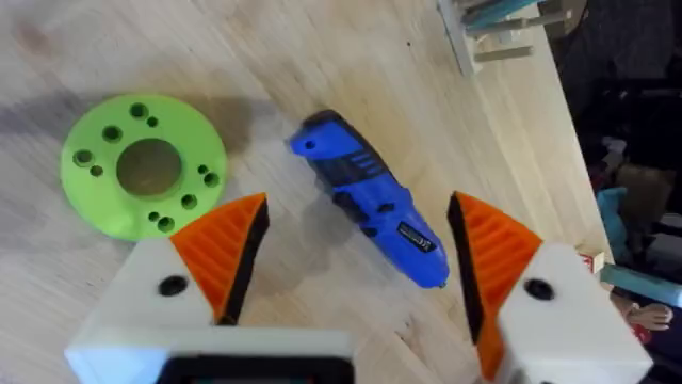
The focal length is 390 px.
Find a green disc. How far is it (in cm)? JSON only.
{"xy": [144, 165], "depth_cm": 24.3}
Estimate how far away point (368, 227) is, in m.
0.319
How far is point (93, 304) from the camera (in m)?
0.241
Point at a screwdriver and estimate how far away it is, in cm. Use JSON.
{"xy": [371, 213], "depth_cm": 30.9}
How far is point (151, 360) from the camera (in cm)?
9.8
